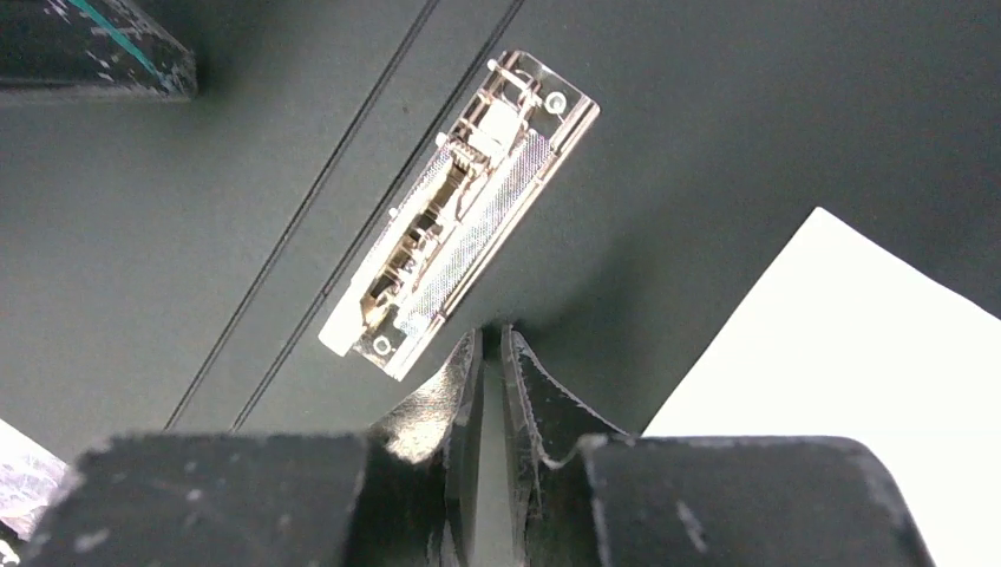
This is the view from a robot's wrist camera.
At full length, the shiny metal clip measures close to 10.1 cm.
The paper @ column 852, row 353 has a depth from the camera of 14.3 cm.
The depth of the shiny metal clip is 14.3 cm.
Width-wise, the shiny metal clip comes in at 3.0 cm.
